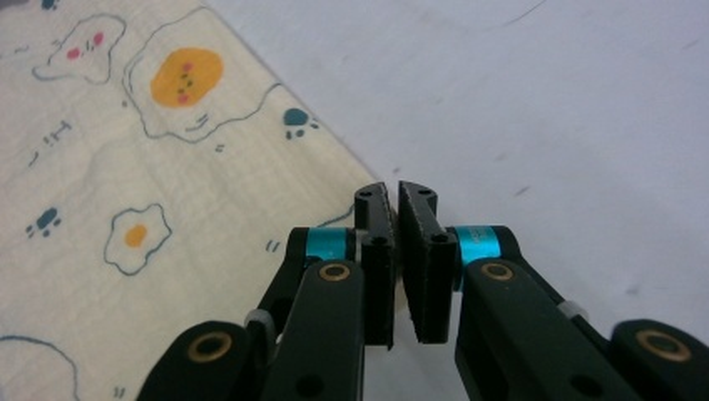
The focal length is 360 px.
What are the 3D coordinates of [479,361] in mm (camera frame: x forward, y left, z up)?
(67, -23, -30)

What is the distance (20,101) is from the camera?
20.5cm

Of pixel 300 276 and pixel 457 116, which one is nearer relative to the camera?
pixel 300 276

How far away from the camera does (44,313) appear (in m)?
0.143

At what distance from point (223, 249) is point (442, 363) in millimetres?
87

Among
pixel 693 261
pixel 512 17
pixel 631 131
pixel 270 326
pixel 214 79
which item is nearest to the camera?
pixel 270 326

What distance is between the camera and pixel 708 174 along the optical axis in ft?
0.378

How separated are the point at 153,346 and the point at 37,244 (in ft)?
0.266

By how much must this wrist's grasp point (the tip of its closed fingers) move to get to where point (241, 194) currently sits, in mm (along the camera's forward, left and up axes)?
(35, 54, 9)

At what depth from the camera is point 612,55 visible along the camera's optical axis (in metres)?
0.140

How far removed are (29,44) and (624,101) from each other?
0.325 metres

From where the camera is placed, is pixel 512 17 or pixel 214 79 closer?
pixel 512 17

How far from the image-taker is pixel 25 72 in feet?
0.709

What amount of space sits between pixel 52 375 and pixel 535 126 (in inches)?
7.82

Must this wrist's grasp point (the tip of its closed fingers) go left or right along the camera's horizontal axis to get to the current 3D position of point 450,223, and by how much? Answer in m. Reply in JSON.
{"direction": "right", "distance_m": 0.024}

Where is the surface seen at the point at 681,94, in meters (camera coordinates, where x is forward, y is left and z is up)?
(0.128, -0.116, 0.038)

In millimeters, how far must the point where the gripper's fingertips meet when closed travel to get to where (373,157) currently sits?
38

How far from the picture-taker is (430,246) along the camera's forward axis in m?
0.076

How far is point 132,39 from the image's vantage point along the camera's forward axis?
8.22 inches

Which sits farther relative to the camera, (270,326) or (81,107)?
(81,107)

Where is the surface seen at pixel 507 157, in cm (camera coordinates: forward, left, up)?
(13.1, -5.6, 1.5)

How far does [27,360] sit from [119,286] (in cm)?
4.1

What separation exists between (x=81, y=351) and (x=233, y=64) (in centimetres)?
13.9

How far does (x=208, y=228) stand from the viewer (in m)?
0.144

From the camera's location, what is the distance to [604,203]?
118 millimetres

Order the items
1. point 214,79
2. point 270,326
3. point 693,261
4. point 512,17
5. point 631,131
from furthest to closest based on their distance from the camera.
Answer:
point 214,79 > point 512,17 > point 631,131 > point 693,261 > point 270,326

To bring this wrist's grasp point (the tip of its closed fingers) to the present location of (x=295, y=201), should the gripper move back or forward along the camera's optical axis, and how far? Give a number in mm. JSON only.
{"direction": "forward", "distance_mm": 28}
